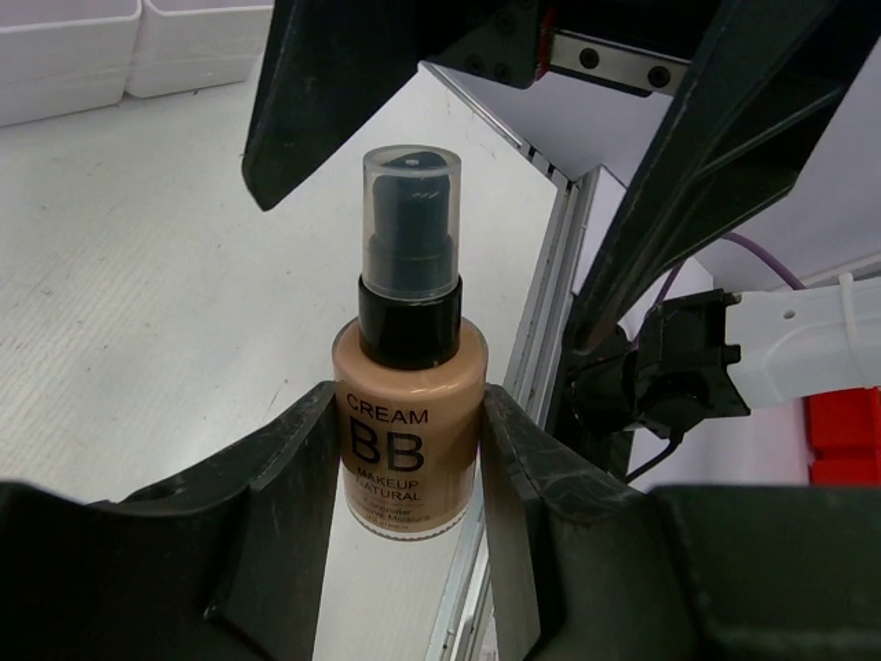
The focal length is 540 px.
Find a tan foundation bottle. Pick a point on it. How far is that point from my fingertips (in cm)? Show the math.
Where the fingertips would meet: pixel (410, 396), depth ≈ 14.9 cm
Tan foundation bottle: pixel (408, 358), depth ≈ 11.8 cm
Forward = object depth - fingertip depth = 11.8 - 14.9 = -3.1 cm
Right of the fingertips ≈ 0.1 cm
Down from the fingertips ≈ -1.2 cm
Distance = √(forward² + right² + down²) = √((-3.1)² + 0.1² + (-1.2)²) = 3.3 cm
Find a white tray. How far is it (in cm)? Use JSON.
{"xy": [197, 44], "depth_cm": 31.4}
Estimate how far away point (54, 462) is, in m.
0.254
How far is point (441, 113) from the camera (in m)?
0.493
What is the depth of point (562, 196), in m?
0.581
